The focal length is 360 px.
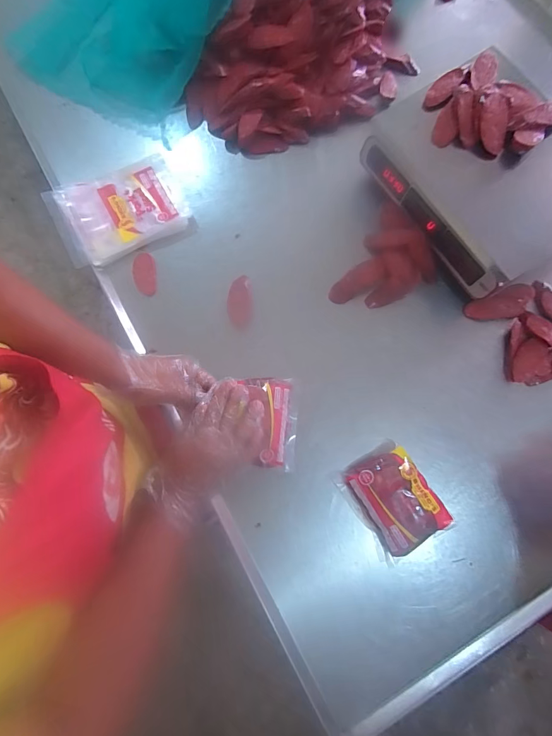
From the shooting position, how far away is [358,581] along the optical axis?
537 millimetres

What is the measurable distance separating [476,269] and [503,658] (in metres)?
1.382

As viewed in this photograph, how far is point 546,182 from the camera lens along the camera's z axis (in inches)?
21.86

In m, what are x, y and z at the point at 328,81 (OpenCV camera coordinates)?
(0.103, -0.567, 0.704)

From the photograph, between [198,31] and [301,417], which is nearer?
[301,417]

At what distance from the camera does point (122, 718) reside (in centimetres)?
109.8

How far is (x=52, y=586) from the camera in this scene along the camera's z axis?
27.5 cm

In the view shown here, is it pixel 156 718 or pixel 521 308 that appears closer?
pixel 521 308

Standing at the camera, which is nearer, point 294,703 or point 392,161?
point 392,161

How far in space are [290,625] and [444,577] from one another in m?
0.237

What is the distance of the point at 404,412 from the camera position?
23.25 inches

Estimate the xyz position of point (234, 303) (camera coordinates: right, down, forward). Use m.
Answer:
(-0.076, -0.119, 0.652)

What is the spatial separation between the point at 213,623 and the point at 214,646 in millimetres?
65

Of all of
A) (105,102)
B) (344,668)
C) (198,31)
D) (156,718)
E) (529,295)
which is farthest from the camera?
(156,718)

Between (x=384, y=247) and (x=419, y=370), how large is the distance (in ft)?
0.736

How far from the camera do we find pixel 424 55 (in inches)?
29.75

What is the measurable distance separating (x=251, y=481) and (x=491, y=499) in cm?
37.3

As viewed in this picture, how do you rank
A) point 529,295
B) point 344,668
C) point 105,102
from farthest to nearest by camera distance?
point 105,102, point 529,295, point 344,668

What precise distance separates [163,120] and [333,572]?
878 mm

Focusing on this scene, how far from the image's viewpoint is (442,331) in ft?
2.031

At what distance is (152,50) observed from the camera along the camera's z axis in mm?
689

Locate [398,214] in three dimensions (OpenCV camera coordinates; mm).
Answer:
(217, -271, 630)

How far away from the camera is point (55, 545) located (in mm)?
282
